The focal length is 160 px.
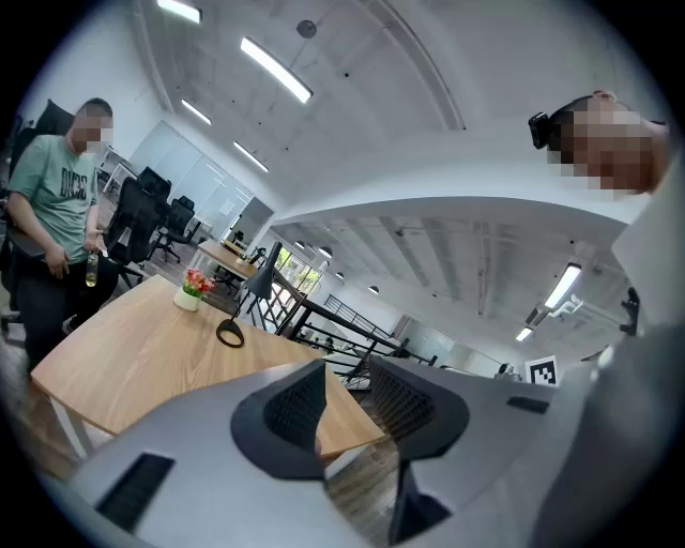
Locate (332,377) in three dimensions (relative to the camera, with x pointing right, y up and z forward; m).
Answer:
(-0.076, -0.648, 0.941)

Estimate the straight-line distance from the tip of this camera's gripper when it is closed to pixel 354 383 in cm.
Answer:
293.3

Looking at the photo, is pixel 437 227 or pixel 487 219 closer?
pixel 487 219

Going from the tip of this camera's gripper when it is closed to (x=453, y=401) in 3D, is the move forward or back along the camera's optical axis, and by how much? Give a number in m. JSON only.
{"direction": "back", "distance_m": 0.059}

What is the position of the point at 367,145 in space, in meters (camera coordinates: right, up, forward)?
(0.411, 2.315, 2.366)

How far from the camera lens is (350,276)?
22.343 ft

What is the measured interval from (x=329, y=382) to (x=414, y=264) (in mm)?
4512

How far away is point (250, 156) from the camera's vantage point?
3.307 metres

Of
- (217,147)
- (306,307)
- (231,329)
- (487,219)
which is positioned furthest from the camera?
(217,147)

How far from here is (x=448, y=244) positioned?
301.5 cm

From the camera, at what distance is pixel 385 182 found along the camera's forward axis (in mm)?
1627

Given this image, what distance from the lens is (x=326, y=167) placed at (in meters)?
3.487

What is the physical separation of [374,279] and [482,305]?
406.5cm

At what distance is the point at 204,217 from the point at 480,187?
5901 mm

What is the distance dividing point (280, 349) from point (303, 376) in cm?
96.5

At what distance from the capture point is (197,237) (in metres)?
3.755

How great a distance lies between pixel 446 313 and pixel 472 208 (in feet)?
17.992

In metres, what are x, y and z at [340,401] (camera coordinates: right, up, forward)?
(-0.017, -0.655, 0.720)

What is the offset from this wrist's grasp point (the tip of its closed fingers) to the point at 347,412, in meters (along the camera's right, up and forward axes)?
(0.007, -0.612, 0.543)

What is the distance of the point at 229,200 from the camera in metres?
4.093

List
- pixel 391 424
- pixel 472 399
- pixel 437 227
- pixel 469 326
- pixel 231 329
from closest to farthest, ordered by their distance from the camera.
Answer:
pixel 472 399 → pixel 391 424 → pixel 231 329 → pixel 437 227 → pixel 469 326

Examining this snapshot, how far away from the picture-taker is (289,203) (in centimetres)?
514.6

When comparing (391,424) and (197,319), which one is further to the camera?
(197,319)

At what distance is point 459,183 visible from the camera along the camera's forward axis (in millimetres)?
907

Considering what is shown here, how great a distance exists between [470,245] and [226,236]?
6.367 metres

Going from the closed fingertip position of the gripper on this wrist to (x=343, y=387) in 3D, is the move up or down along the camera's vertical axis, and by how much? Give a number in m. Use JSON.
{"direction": "down", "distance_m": 0.631}
